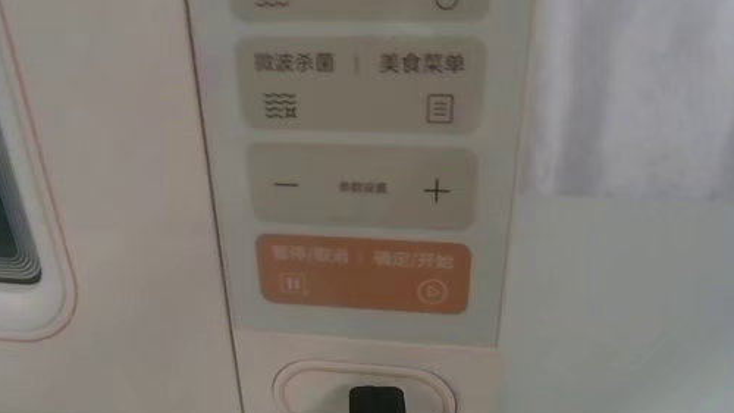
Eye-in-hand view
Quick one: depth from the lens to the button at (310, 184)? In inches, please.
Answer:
5.8 inches or so.
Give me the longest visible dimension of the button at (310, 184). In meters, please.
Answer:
Probably 0.056 meters.
